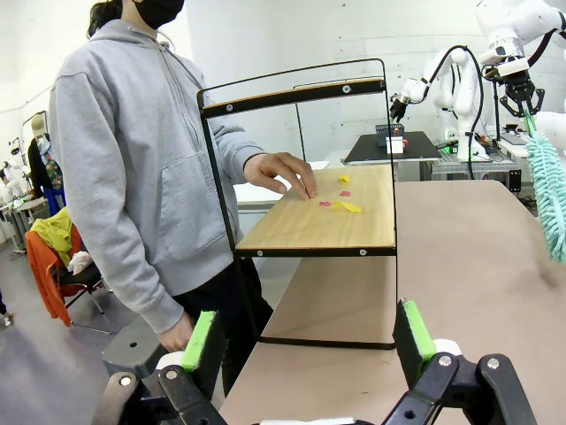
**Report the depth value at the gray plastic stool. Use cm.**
111.8

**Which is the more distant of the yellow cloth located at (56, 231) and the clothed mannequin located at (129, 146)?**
yellow cloth

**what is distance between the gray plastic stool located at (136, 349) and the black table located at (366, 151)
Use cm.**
179.9

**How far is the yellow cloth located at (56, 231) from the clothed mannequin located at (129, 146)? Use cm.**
195.1

